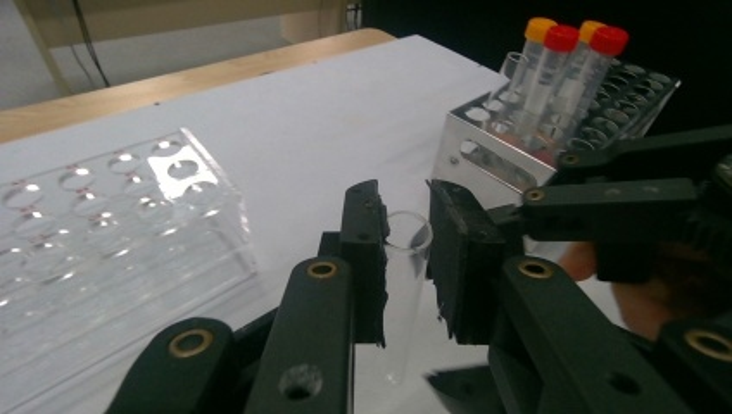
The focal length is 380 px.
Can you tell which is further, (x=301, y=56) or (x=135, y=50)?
(x=135, y=50)

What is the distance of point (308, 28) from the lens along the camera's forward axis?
1887mm

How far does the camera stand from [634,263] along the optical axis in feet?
0.45

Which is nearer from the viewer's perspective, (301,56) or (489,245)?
(489,245)

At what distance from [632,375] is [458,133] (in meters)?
0.25

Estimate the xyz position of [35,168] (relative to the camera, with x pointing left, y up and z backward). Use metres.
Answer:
(0.270, 0.032, -0.304)

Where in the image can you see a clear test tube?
[399, 285]

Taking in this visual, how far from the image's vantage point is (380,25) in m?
1.40

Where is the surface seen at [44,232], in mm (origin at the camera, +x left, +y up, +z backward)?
(151, -12, -174)

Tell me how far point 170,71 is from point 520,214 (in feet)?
6.92

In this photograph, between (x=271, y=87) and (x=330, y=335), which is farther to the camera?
(x=271, y=87)

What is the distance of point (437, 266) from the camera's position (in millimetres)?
100

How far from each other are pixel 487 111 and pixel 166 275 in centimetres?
24.7

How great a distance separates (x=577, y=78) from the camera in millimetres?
286

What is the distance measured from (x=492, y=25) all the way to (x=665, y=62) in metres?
0.43

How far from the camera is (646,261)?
0.445ft

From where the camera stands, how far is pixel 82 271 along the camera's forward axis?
17.1 cm

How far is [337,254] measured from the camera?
86mm
